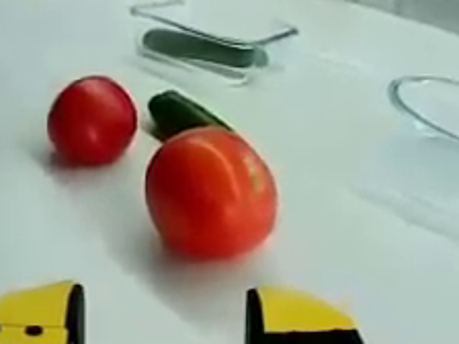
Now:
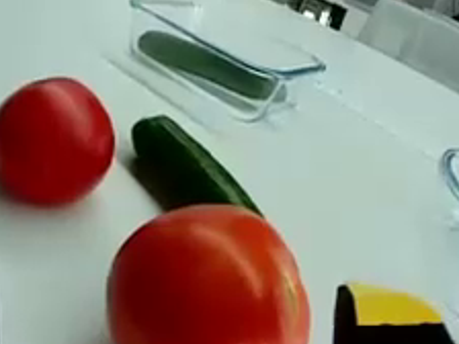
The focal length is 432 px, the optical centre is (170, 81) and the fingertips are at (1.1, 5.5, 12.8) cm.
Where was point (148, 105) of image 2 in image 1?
[158, 85]
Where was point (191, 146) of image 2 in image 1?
[193, 107]
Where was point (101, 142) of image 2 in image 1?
[128, 115]
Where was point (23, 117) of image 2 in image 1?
[70, 109]
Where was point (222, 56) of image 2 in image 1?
[210, 39]
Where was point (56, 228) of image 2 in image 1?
[106, 176]
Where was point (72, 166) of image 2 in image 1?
[110, 135]
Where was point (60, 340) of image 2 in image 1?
[121, 238]
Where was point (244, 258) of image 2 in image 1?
[224, 157]
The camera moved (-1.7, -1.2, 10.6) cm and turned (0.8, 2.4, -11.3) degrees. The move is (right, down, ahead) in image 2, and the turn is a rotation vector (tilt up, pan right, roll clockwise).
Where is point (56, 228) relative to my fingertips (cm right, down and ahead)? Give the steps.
In image 1: (106, 176)
Lens distortion: too large to triangulate
Depth ≈ 21.0 cm
Right of the camera ≈ -6.0 cm
Down from the camera ≈ 7.7 cm
From the fingertips = (right, down, depth) - fingertips = (-6.0, 7.7, 21.0) - (1.1, 5.5, 12.8) = (-7.1, 2.2, 8.2) cm
If I closed now, would that point be between the fingertips? no
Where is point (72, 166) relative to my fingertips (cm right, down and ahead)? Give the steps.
In image 1: (110, 135)
Lens distortion: too large to triangulate
Depth ≈ 21.2 cm
Right of the camera ≈ -5.0 cm
Down from the camera ≈ 4.3 cm
From the fingertips = (right, down, depth) - fingertips = (-5.0, 4.3, 21.2) - (1.1, 5.5, 12.8) = (-6.1, -1.2, 8.4) cm
If I closed now, would that point be between the fingertips? no
